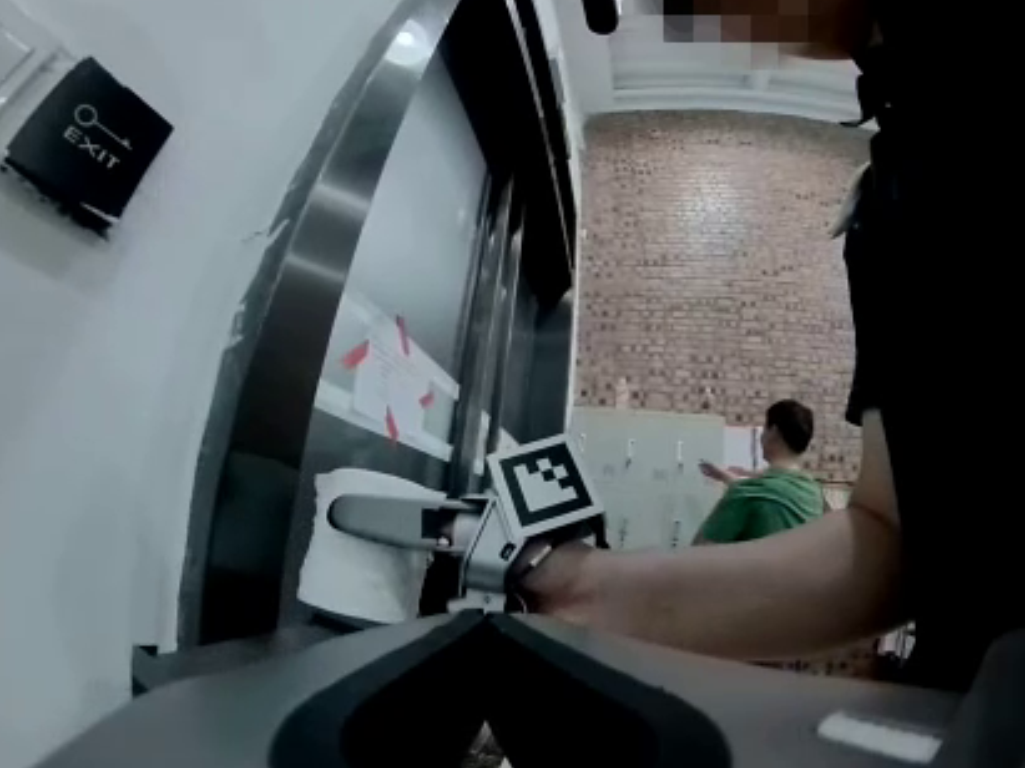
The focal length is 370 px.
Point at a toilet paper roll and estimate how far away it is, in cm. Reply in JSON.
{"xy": [352, 579], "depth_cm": 24.1}
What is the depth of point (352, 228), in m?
0.326
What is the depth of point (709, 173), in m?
2.628
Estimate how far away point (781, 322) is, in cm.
226.2
